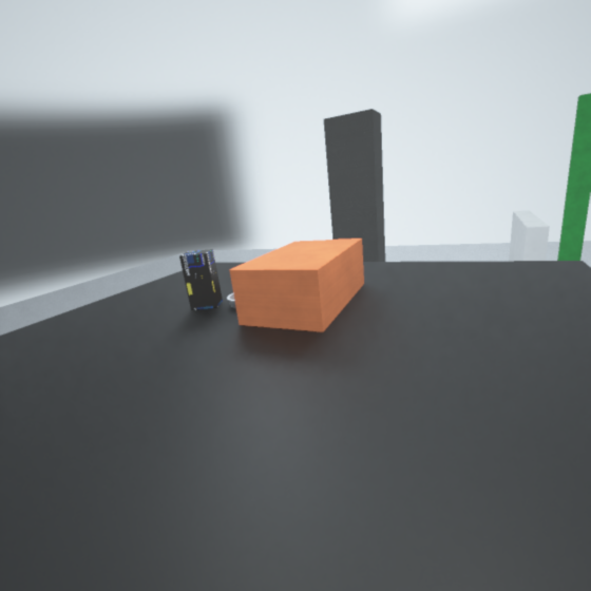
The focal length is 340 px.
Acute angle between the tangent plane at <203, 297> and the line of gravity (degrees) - 0°
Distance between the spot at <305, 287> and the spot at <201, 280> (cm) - 21.6 centimetres
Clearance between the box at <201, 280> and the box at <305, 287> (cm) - 8.3 centimetres
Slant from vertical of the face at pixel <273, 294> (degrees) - 0°
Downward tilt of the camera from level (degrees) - 18°
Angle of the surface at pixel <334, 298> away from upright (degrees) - 0°
